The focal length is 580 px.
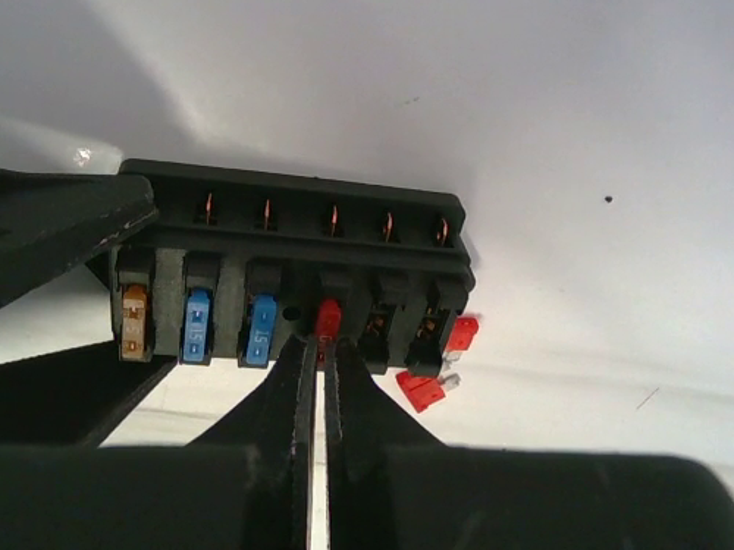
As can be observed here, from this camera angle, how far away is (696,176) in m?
0.175

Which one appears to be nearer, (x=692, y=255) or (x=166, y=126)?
(x=166, y=126)

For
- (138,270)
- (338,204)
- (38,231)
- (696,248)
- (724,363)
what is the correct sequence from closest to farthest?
(38,231) < (138,270) < (338,204) < (696,248) < (724,363)

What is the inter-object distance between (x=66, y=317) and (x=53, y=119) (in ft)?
0.213

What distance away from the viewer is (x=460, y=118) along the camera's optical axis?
153 mm

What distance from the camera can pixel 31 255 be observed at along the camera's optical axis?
0.107 meters

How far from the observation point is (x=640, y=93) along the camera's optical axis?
15.7 centimetres

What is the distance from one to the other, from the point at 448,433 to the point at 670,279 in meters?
0.099

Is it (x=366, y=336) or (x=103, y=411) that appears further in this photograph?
(x=366, y=336)

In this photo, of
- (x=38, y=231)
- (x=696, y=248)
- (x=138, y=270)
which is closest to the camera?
(x=38, y=231)

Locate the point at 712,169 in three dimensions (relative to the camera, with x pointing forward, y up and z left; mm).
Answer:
(175, 31, -101)

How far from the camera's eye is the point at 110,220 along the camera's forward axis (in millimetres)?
123

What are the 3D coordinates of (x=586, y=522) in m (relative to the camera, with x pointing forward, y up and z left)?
(0.032, -0.013, -0.012)

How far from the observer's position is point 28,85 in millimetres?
132

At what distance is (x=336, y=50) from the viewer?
0.454 feet

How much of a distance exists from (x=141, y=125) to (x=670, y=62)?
136 millimetres

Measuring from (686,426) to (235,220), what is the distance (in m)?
0.215

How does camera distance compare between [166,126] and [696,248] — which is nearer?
[166,126]

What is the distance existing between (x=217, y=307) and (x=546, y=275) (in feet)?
0.347

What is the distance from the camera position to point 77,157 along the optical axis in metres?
0.144

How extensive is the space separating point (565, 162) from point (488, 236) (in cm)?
3.0

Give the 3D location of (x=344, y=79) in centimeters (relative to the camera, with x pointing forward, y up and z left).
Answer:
(14.3, 4.8, 0.6)

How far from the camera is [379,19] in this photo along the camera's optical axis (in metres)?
0.136
